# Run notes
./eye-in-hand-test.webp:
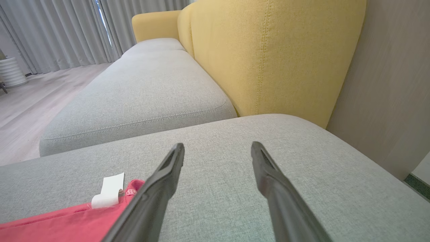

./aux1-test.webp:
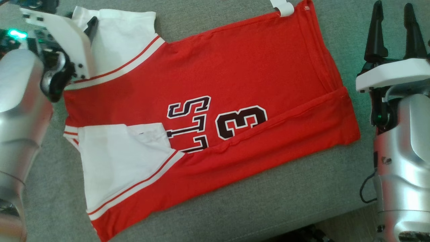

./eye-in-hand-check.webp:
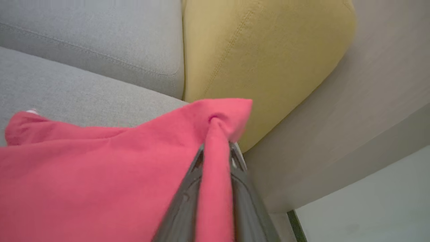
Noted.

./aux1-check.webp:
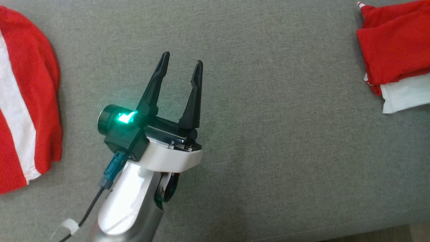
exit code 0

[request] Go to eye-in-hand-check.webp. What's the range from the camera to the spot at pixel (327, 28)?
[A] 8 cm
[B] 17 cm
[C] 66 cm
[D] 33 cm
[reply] [D]
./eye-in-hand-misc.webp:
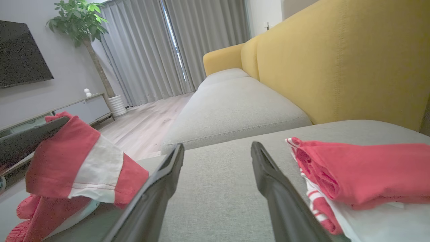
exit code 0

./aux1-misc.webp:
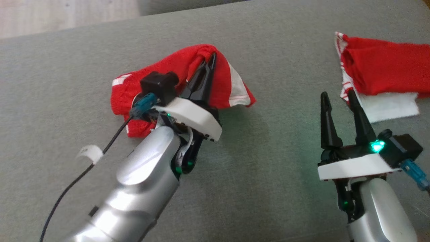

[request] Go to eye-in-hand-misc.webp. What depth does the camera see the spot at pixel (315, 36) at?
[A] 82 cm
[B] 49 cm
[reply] [B]
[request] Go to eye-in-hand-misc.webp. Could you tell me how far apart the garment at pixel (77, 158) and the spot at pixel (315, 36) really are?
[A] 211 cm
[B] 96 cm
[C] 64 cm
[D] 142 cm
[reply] [C]
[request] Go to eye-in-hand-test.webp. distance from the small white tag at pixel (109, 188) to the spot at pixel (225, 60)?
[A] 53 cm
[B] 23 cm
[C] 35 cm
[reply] [A]
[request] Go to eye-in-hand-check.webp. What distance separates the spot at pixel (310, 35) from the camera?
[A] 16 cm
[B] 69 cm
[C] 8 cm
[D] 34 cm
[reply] [D]
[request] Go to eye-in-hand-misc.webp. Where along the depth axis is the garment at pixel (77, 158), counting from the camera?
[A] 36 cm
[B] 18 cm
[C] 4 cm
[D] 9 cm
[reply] [B]
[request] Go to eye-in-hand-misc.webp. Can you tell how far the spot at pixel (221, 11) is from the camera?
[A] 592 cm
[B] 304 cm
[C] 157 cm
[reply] [B]
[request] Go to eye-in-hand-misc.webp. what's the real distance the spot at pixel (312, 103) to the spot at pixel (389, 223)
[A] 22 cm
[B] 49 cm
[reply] [B]
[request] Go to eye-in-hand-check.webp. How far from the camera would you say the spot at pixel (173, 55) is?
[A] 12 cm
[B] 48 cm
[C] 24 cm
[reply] [B]
